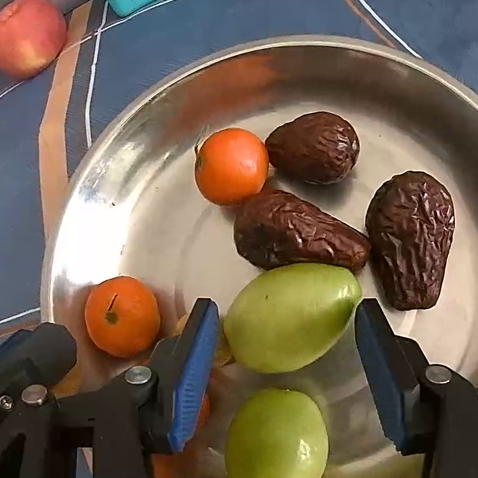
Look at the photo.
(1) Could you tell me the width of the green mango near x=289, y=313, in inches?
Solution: Approx. 1.4 in
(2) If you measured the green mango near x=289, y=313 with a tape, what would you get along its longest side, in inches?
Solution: Approx. 2.0 in
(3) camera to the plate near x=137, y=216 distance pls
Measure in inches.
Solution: Approx. 7.0 in
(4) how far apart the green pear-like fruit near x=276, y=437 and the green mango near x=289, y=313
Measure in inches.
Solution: Approx. 1.8 in
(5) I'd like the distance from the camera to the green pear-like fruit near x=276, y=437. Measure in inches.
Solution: Approx. 4.2 in
